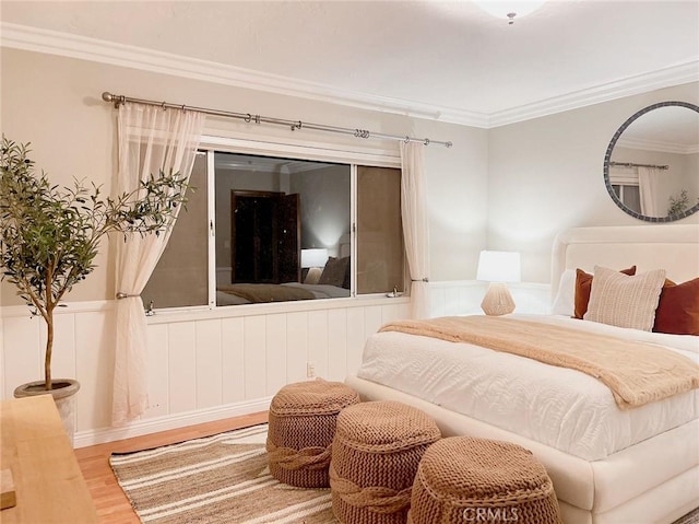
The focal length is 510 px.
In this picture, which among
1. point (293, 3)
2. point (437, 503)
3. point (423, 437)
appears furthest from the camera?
point (293, 3)

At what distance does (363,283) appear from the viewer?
4.64 metres

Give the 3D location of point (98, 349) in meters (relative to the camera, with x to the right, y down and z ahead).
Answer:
(-1.66, 0.58, 3.36)

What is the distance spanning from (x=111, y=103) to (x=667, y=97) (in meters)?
4.01

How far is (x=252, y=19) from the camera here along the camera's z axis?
113 inches

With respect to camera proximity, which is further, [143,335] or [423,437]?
[143,335]

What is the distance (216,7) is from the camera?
2.75m

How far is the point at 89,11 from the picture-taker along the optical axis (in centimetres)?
280

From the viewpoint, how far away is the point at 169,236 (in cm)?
358

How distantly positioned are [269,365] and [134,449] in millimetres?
1135

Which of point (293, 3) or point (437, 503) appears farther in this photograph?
point (293, 3)

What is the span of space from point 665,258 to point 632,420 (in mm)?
2070

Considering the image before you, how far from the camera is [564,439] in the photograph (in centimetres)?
205

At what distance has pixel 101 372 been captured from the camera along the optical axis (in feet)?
11.0

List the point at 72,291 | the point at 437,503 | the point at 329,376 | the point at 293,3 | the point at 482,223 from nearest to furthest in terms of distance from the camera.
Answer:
the point at 437,503, the point at 293,3, the point at 72,291, the point at 329,376, the point at 482,223

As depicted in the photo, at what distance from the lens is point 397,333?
10.2 ft

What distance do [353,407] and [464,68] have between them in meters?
2.59

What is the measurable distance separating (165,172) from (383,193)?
2.01m

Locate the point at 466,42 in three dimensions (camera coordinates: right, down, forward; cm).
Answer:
(75, -140, 323)

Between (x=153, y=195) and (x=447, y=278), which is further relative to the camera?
(x=447, y=278)

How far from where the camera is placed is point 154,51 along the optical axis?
3.40 m

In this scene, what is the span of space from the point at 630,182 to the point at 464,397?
2607 millimetres

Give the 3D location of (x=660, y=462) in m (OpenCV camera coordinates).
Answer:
(1.32, 0.85, 2.16)
